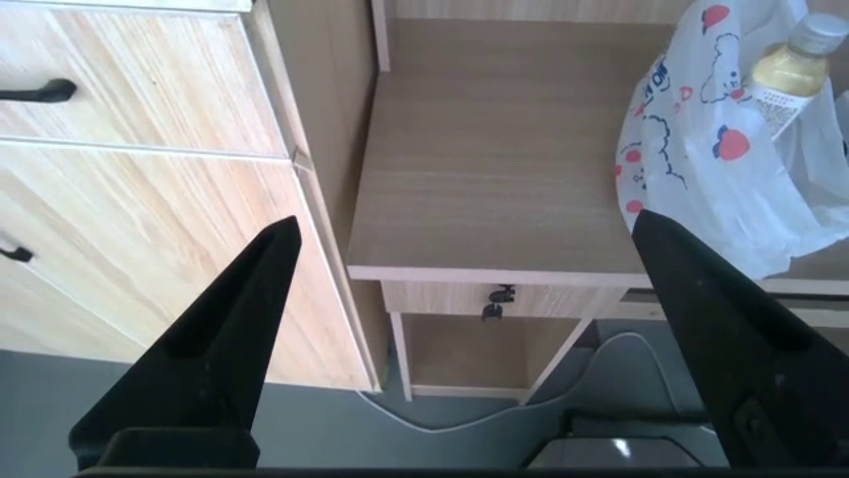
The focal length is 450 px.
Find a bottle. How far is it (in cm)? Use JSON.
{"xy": [791, 67], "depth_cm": 41.9}
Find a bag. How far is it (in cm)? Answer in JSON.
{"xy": [752, 191], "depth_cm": 37.5}
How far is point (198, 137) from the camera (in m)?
0.380
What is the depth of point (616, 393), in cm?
108.4
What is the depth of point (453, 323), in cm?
106.5
